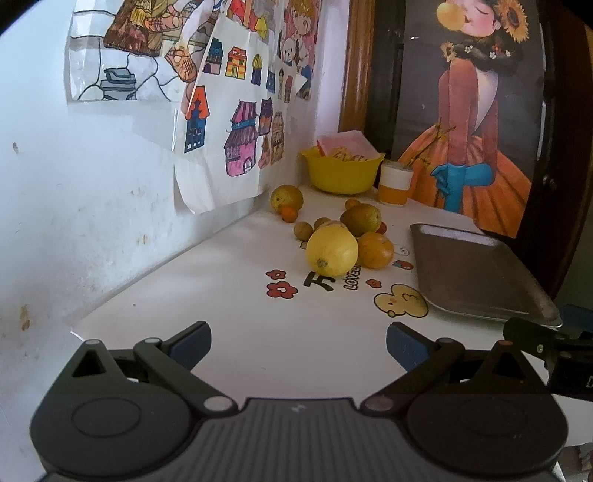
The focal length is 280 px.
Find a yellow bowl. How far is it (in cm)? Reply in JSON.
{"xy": [332, 174], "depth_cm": 61.0}
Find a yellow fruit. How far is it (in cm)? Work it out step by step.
Location: (332, 250)
Edges: (313, 269), (350, 233)
Size in the image = √((350 - 313)² + (269 - 233)²) = 52 px
True size ≈ 5.5 cm
Depth = focal length · true size / size in the image = 280 · 5.5 / 52 = 29.6 cm
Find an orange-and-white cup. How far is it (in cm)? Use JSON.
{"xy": [396, 178], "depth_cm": 60.3}
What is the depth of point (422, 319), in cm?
24.1
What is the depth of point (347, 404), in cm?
5.8
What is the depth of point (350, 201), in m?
0.54
